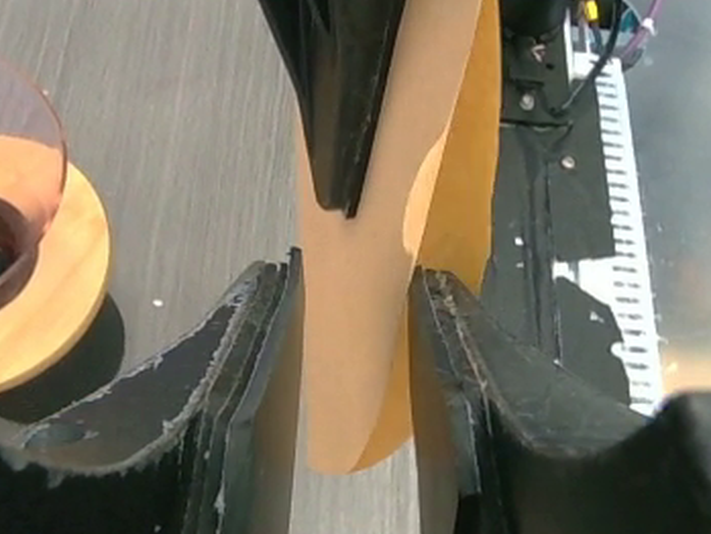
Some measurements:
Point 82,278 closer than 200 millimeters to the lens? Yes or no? No.
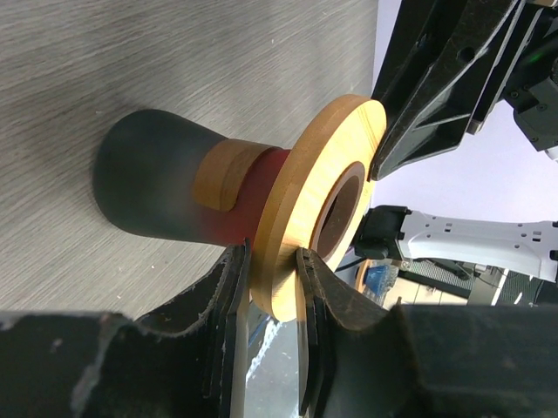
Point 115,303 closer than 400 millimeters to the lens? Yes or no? Yes.
